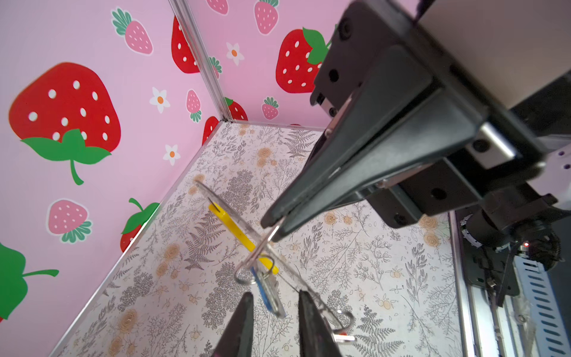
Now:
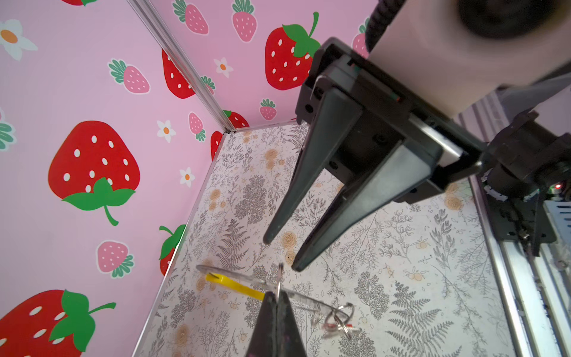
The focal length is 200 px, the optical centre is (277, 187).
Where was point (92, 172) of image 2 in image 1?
[65, 120]
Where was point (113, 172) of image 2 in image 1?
[90, 126]
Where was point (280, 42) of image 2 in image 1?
[297, 44]
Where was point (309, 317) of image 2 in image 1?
[270, 326]
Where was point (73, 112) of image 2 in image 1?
[59, 48]
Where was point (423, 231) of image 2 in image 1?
[399, 261]
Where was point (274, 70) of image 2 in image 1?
[284, 71]
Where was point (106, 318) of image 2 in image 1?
[43, 286]
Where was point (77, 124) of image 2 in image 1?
[60, 63]
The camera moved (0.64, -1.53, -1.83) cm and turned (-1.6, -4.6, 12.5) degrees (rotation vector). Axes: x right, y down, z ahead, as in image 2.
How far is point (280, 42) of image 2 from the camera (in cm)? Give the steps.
In image 1: (297, 44)
Lens distortion: small, but non-square pixels can throw off triangulation
Depth ≈ 54.7 cm
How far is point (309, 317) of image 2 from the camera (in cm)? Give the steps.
In image 1: (270, 326)
Lens distortion: small, but non-square pixels can throw off triangulation
Depth ≈ 39.7 cm
